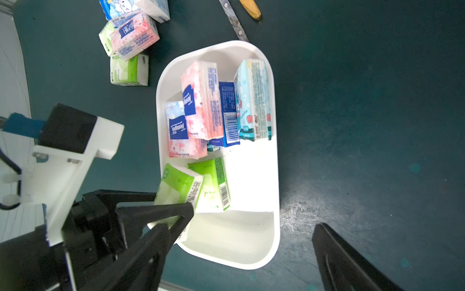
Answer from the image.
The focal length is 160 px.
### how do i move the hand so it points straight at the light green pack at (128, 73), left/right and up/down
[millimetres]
206 to the left, 61 up

